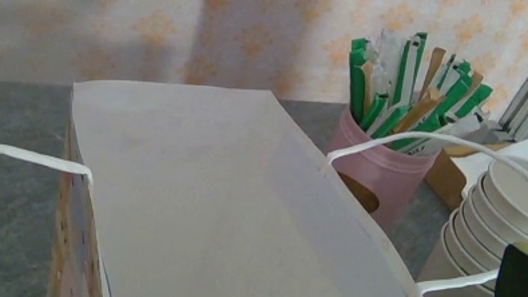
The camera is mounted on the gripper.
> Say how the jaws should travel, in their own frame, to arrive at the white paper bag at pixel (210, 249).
left 0.7 inches, down 8.0 inches, forward 8.5 inches
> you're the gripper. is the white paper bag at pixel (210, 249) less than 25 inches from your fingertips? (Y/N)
Y
